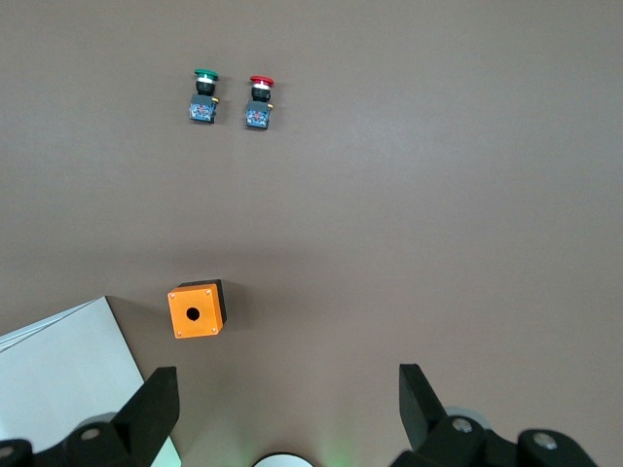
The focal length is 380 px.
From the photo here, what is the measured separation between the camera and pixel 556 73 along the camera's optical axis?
0.61 m

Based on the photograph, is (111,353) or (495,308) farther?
(495,308)

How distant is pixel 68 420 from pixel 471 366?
2.087 feet

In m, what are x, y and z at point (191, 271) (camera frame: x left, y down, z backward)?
(0.216, 0.065, -0.663)

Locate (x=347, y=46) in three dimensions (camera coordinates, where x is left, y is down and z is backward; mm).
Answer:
(-54, -306, -606)

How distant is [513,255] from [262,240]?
1.431 ft

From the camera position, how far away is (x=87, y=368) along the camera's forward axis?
21.79 inches

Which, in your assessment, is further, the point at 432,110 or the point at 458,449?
the point at 432,110

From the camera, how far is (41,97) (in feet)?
2.05

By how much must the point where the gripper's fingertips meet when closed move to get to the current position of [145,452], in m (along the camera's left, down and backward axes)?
(0.045, 0.012, 0.041)

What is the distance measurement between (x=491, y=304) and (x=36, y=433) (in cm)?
68.5

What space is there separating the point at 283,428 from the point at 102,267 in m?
0.44

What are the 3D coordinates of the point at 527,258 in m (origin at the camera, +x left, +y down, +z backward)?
(-0.370, 0.040, -0.650)

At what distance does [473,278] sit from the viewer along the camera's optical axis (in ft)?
2.15

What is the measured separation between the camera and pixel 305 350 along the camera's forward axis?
680 mm

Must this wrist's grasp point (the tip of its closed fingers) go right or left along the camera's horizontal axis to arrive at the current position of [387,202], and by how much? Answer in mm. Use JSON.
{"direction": "right", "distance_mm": 137}

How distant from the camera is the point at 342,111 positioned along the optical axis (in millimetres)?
621

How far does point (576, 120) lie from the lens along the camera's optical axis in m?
0.62

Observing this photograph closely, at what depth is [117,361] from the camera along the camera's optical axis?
629mm

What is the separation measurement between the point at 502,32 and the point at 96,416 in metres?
0.83

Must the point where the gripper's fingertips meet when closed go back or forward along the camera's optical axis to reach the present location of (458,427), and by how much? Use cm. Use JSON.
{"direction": "back", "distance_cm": 6.1}

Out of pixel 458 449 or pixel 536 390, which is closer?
pixel 458 449

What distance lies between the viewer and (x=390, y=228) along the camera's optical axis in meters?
0.65

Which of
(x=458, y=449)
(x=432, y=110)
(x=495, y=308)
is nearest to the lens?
(x=458, y=449)

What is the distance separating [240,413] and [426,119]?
2.043 ft

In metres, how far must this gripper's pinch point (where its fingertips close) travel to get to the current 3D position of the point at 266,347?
0.54

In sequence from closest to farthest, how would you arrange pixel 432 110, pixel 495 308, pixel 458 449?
pixel 458 449, pixel 432 110, pixel 495 308
